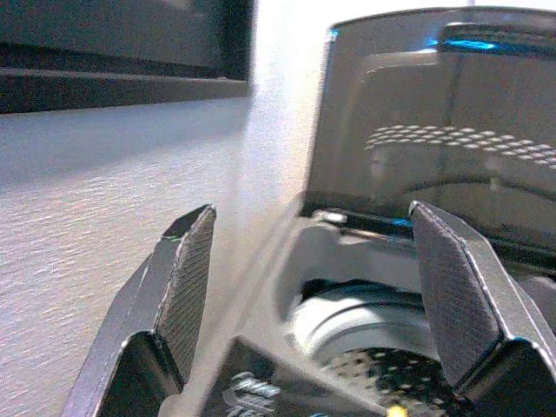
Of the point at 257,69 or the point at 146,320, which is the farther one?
the point at 257,69

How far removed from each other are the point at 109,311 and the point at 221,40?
1.840 ft

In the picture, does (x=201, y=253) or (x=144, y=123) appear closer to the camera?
(x=201, y=253)

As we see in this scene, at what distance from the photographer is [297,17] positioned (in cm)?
58.9

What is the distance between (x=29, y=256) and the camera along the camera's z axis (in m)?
0.250

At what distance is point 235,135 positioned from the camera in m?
0.620

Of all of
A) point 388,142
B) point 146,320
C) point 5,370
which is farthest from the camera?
point 388,142

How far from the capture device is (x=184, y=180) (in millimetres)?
460

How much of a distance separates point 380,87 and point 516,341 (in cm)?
44.0

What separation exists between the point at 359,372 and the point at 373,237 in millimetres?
220

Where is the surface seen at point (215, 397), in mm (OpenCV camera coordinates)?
(-45, 133, 238)

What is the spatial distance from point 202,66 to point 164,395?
50.0 centimetres

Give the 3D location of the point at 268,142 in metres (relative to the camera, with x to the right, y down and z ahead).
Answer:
(-0.025, -0.115, 0.671)

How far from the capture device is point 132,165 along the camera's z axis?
1.138 feet

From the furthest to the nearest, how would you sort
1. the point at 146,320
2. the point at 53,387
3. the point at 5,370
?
the point at 53,387
the point at 5,370
the point at 146,320

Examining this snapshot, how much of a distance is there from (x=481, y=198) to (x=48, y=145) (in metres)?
0.500

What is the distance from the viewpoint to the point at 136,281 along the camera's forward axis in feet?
0.245

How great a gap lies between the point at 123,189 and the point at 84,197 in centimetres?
4.9

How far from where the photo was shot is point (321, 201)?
519 mm

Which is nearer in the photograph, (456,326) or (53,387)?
(456,326)

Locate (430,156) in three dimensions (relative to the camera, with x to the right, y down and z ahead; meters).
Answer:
(0.203, -0.063, 0.476)

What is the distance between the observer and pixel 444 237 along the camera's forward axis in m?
0.086

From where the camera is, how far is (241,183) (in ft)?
2.283
